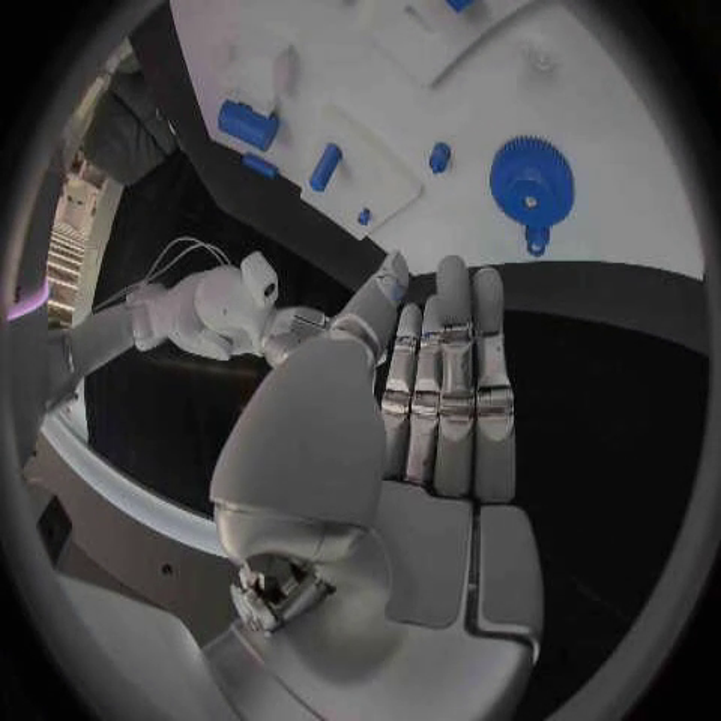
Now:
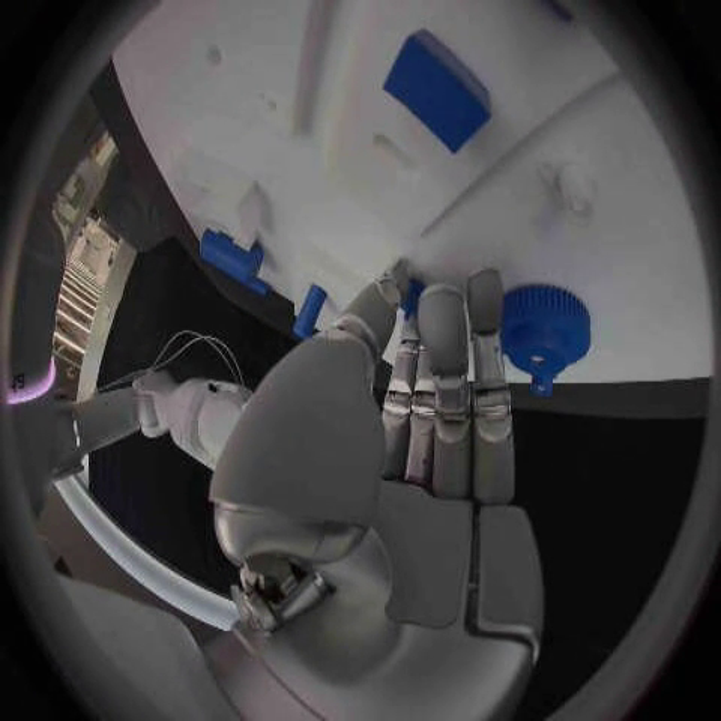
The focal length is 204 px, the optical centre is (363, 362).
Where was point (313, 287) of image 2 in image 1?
[329, 147]
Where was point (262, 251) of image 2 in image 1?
[278, 122]
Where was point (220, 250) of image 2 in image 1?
[238, 118]
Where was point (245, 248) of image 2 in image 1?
[264, 114]
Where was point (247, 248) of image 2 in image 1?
[266, 115]
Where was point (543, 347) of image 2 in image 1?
[535, 187]
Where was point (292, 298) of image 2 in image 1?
[299, 176]
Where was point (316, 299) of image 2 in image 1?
[331, 157]
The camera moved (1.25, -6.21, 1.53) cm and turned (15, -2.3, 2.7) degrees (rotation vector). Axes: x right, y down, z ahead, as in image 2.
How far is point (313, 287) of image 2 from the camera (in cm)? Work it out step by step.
In image 1: (329, 147)
Lens distortion: too large to triangulate
Estimated depth ≈ 17.0 cm
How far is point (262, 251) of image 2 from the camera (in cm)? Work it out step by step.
In image 1: (278, 122)
Lens distortion: too large to triangulate
Estimated depth ≈ 18.0 cm
